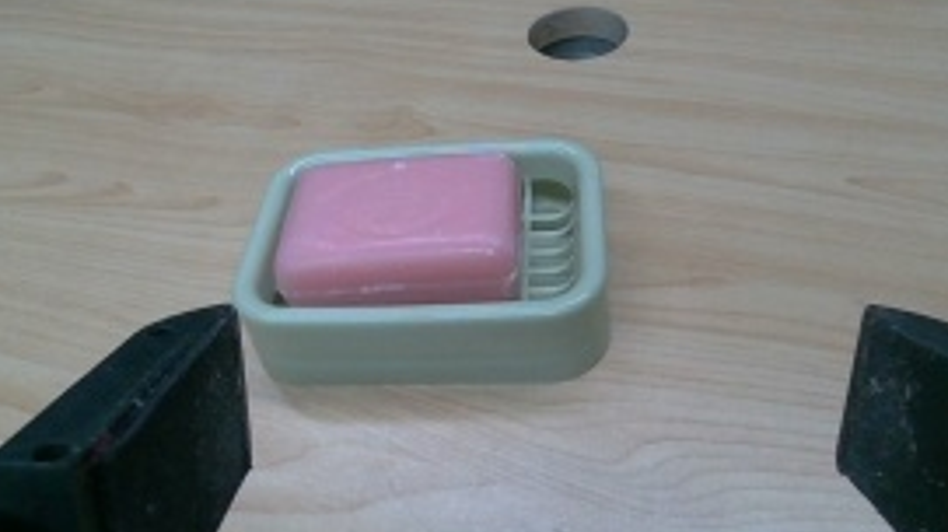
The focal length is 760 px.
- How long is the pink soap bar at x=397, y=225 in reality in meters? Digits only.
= 0.077
